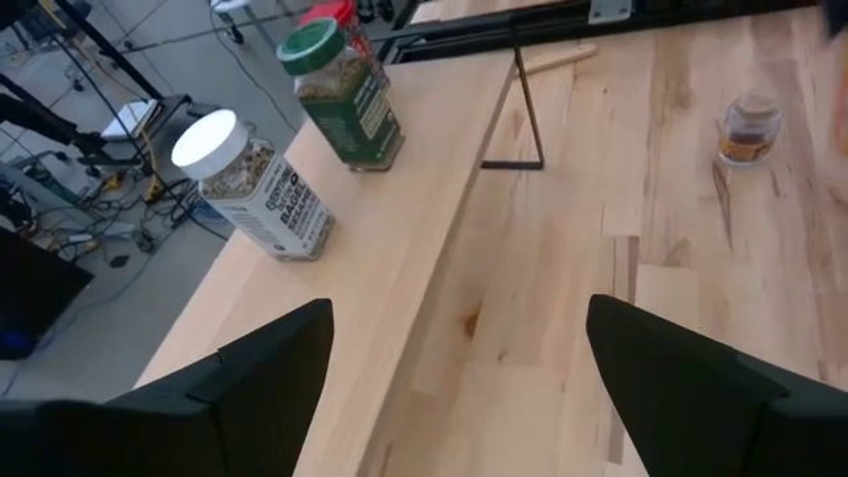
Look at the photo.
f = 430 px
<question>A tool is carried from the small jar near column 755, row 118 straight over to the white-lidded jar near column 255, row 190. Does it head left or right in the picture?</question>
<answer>left</answer>
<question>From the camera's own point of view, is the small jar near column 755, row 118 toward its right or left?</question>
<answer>right</answer>
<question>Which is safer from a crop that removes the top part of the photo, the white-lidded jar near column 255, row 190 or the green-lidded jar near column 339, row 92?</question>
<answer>the white-lidded jar</answer>
